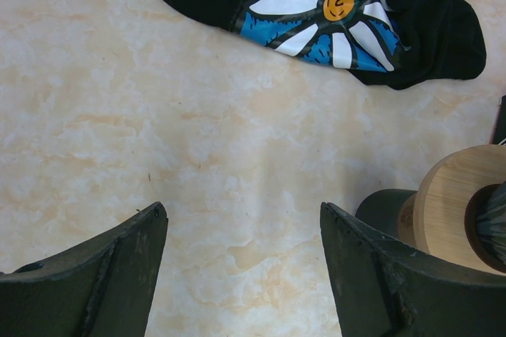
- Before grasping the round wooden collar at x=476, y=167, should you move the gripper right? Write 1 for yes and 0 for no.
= 1
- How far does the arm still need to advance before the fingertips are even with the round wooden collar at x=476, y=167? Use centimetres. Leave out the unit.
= 6.0
